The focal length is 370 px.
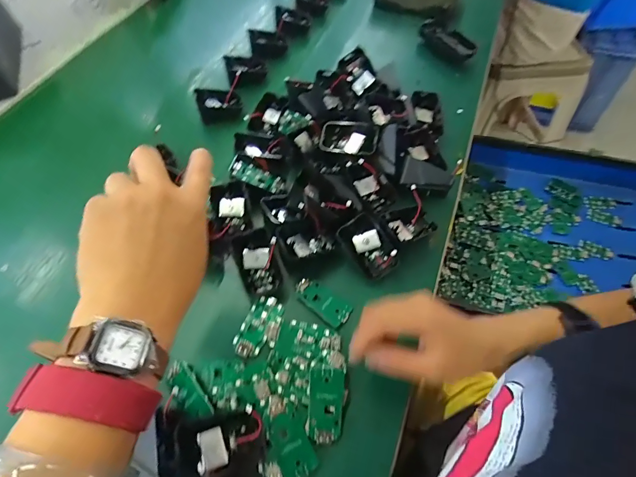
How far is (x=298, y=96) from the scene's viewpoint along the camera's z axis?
1.678 ft

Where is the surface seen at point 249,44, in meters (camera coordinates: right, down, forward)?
(-0.124, -0.348, 0.663)

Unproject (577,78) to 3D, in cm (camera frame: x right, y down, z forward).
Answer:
(80.4, -49.4, 114.0)

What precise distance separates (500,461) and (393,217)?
0.873ft

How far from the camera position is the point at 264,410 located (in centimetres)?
32.9

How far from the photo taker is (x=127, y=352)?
0.589 feet

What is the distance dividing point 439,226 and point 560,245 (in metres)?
0.54

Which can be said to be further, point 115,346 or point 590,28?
point 590,28

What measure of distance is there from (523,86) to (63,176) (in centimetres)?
119.0

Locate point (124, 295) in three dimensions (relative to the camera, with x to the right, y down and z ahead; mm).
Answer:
(-104, 31, 199)

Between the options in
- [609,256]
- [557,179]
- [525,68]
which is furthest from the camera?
[525,68]

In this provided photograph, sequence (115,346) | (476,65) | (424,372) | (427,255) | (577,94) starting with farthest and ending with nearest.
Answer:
(577,94)
(476,65)
(427,255)
(424,372)
(115,346)

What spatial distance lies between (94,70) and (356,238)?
600 mm

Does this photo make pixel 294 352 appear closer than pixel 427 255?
Yes

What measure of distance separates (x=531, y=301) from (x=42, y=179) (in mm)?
909

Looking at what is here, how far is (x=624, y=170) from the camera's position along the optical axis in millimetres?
825

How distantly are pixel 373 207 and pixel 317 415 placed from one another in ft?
0.81

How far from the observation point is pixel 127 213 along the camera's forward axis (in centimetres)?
21.1

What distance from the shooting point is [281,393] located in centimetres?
33.6

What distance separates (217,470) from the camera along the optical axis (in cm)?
30.2

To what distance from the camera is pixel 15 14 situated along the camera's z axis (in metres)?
0.71

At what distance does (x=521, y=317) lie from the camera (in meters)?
0.35
